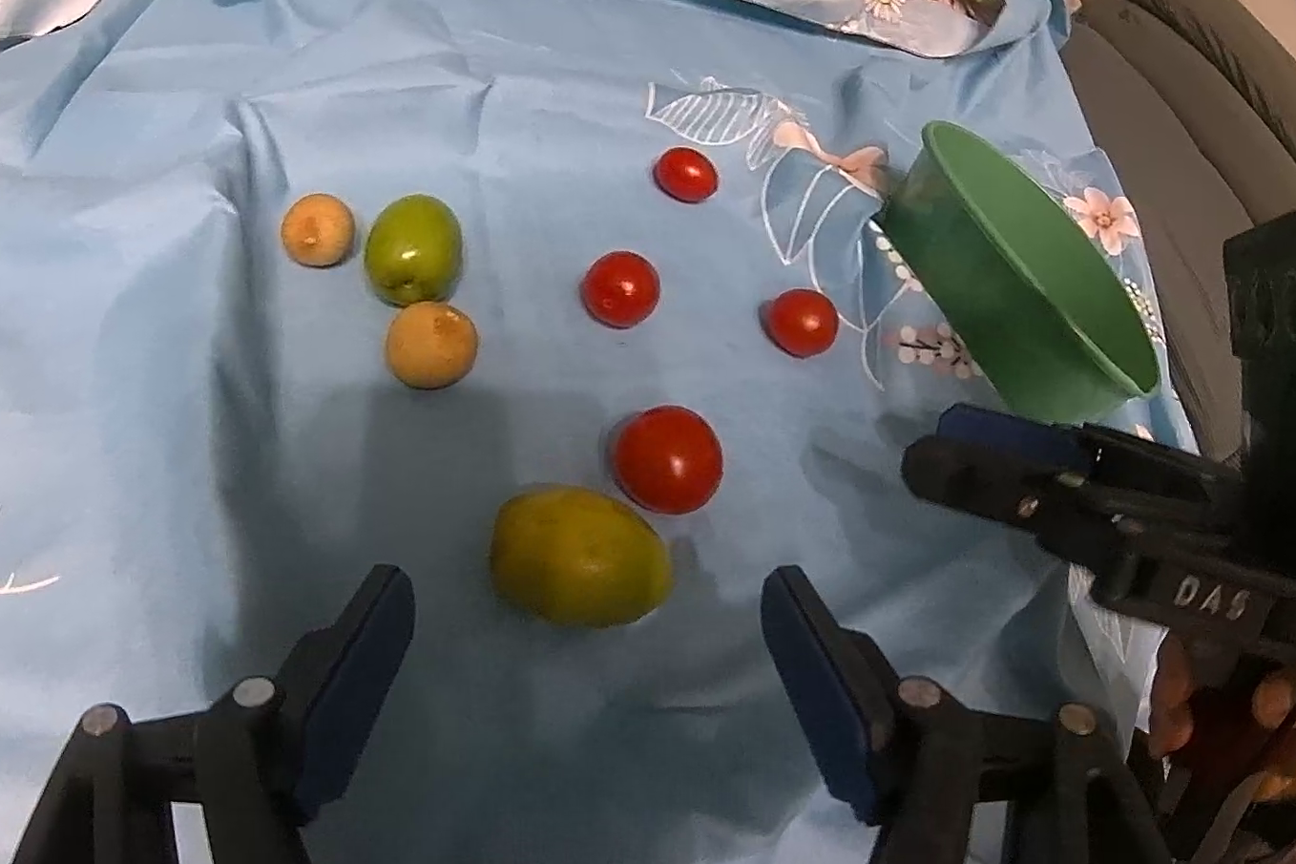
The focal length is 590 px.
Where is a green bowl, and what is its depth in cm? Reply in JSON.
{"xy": [1036, 305], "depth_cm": 19.5}
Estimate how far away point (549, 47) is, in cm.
31.2
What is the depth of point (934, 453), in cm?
13.9
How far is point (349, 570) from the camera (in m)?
0.138
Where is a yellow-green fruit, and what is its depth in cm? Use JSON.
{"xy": [416, 237], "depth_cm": 17.0}
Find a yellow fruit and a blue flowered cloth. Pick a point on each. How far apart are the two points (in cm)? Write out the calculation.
Yellow fruit: at (571, 556), depth ≈ 13.0 cm
Blue flowered cloth: at (125, 448), depth ≈ 12.7 cm
Offset in the image plane ≈ 13.1 cm
Depth offset = 13.0 - 12.7 = 0.3 cm
Straight-line distance = √(offset in the image plane² + depth offset²) = √(13.1² + 0.3²) = 13.1 cm
